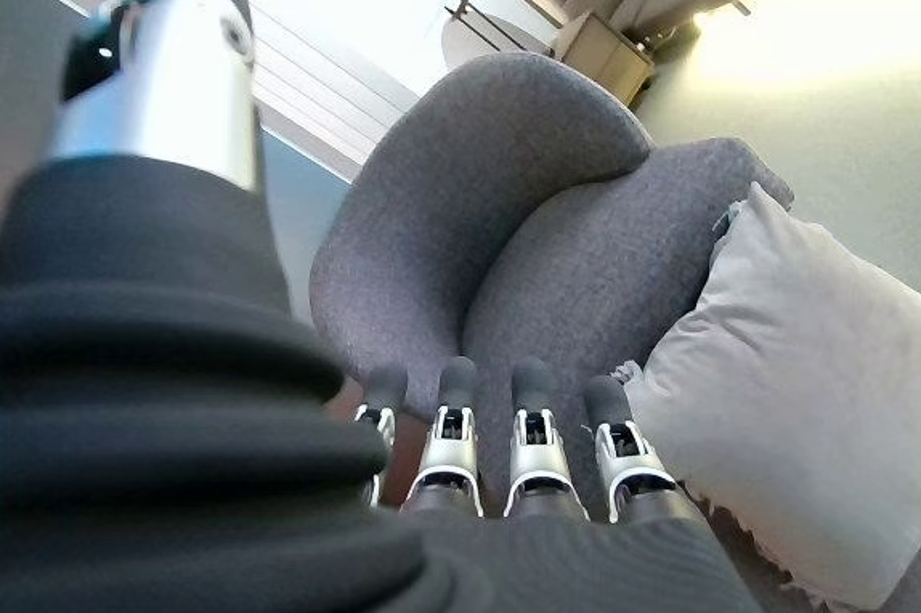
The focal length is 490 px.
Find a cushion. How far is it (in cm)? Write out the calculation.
Position in the image: (827, 400)
Endpoints: (733, 514), (886, 273)
Span in the image = sqrt((886 - 733)^2 + (514 - 273)^2) = 285 px
Actual span ≈ 35.7 cm
Distance = focal length * actual span / span in the image = 490 * 35.7 / 285 = 61.4 cm
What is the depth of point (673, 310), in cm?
74.2
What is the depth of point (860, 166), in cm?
100.7
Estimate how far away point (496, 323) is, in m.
1.013
